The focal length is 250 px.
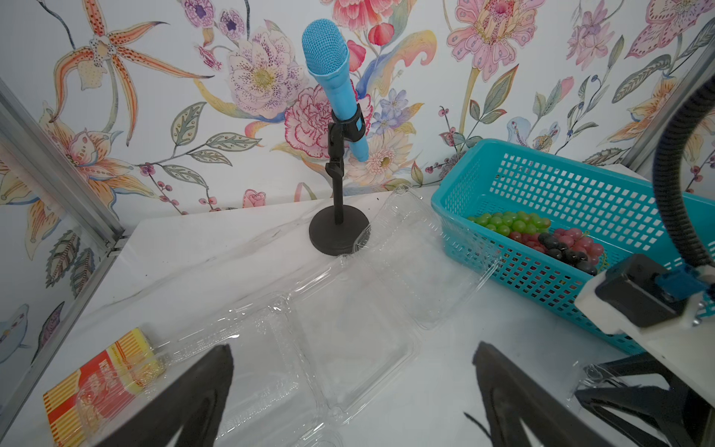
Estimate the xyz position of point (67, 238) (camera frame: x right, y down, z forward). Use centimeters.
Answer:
(-47.3, 3.2, 41.2)

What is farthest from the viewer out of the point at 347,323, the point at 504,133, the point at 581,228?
the point at 504,133

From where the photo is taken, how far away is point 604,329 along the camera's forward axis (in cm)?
17.0

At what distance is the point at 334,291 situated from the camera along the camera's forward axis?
37.5cm

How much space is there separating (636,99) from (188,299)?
926mm

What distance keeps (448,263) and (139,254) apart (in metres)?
0.522

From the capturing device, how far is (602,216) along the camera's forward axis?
423mm

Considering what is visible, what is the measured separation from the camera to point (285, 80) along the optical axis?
1.276 feet

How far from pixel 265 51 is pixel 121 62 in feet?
0.627

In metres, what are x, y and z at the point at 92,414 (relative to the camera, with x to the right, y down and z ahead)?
(-0.270, 0.190, 0.257)

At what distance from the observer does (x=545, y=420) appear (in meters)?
0.063

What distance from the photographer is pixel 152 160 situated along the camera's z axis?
0.427 m

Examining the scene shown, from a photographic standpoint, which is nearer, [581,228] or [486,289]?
[486,289]

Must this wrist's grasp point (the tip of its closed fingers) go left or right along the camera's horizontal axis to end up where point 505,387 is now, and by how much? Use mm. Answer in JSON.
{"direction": "right", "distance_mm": 46}

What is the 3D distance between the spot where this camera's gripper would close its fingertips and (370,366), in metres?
0.239

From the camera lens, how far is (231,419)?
267 millimetres

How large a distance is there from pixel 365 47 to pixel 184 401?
0.429m

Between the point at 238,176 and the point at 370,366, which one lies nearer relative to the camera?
the point at 370,366

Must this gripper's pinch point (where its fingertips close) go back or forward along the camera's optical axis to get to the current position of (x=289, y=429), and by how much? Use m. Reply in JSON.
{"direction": "forward", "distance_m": 0.165}

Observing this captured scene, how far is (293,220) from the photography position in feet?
1.587

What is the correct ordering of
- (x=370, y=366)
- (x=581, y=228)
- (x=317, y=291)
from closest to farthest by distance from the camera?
(x=370, y=366), (x=317, y=291), (x=581, y=228)

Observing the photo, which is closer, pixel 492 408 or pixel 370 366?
pixel 492 408

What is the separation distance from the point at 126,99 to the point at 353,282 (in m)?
0.420

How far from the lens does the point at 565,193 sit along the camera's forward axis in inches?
17.40

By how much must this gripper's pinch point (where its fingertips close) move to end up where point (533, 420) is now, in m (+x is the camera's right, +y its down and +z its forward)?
(0.047, 0.000, -0.029)

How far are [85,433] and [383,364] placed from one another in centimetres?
31.3

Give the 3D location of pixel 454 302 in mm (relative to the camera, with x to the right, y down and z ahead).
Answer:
(143, 114, 361)
